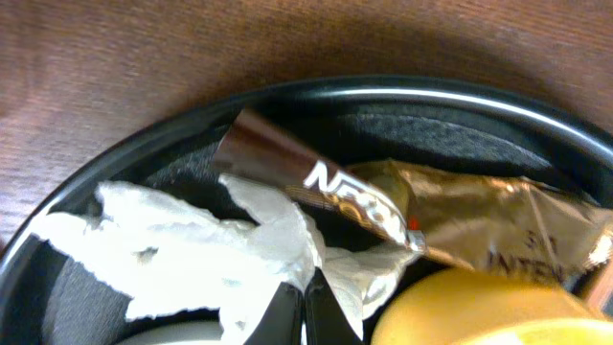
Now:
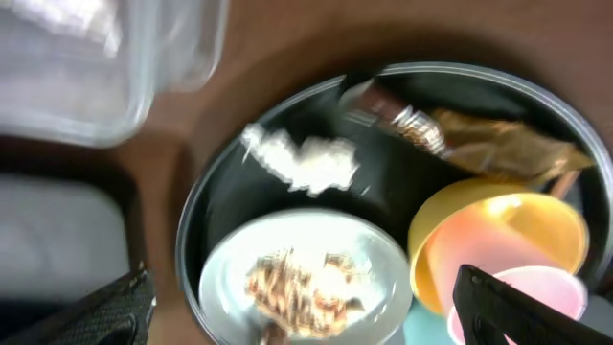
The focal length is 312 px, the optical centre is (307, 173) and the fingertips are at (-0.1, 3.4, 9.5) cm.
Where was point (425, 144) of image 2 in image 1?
[378, 224]
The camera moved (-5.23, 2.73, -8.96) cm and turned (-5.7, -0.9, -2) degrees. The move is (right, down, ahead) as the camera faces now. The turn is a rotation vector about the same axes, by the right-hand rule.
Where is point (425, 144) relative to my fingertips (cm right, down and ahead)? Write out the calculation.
Match in image 1: (378, 224)
Lens distortion: small
Corrected for the turn = (378, 224) rotated by (5.7, 0.9, 2) degrees = (381, 195)
Disparity in y = 195 - 144 = 51 px
Pixels from centre = 195 - 173 = 22 px
Depth = (focal length · move down - pixels from centre · move ahead) / disparity = (312 · 2.73 - 22 · (-8.96)) / 51 = (851.76 - (-197.12)) / 51 = 1048.88 / 51 = 20.6 cm
Right of the camera = (x - centre x) · depth / focal length = (425 - 307) · 20.6 / 312 = 7.8 cm
Down from the camera = (y - centre y) · depth / focal length = (144 - 173) · 20.6 / 312 = -1.9 cm
From the fingertips = (right, down, depth) - fingertips = (7.8, -1.9, 20.6) - (-0.1, 3.4, 9.5) = (7.9, -5.3, 11.1) cm
Between the fingers? no
